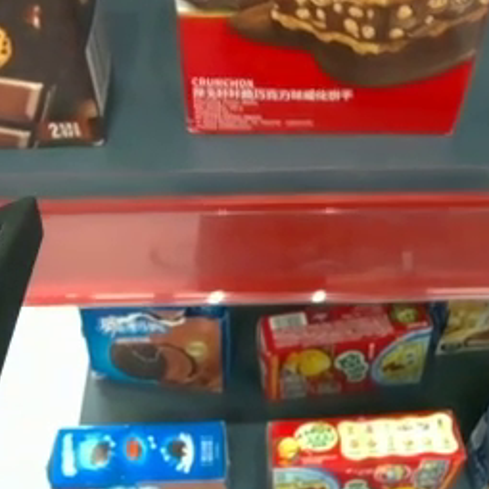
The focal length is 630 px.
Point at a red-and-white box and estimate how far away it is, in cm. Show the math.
Position in the image: (334, 0)
Endpoints: (181, 21), (486, 21)
Apparent span = 486 - 181 = 305 px
Physical span ~ 9.4 cm
Distance = focal length * physical span / apparent span = 630 * 9.4 / 305 = 19.4 cm
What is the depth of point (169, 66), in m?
0.253
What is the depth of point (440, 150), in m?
0.222
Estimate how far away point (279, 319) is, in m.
0.531
